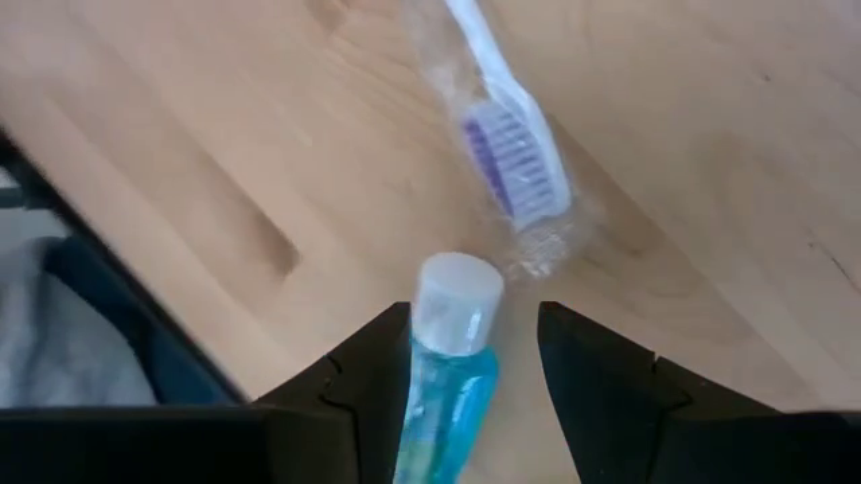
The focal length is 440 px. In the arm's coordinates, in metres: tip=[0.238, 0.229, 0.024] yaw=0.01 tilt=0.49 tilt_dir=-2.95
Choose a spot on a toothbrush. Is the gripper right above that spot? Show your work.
Toothbrush: pixel (503, 123)
Spot straight below the gripper: (516, 263)
Offset right in the image: about -0.006 m
Offset up in the image: about 0.043 m
Image right, in the arm's axes = (cos(yaw), sin(yaw)) = (cos(0.01), sin(0.01)) = (1.000, 0.010)
Image up, in the arm's axes = (-sin(yaw), cos(yaw)) = (-0.010, 1.000)
Move = offset right * image right + offset up * image up = -0.006 * (1.000, 0.010) + 0.043 * (-0.010, 1.000) = (-0.006, 0.043) m
New position = tip + move = (0.238, 0.229) + (-0.006, 0.043) = (0.232, 0.272) m
Distance to move = sqrt((-0.006)^2 + 0.043^2) = 0.043 m
Lined up (within 0.02 m)? 0.043 >= 0.02, so no
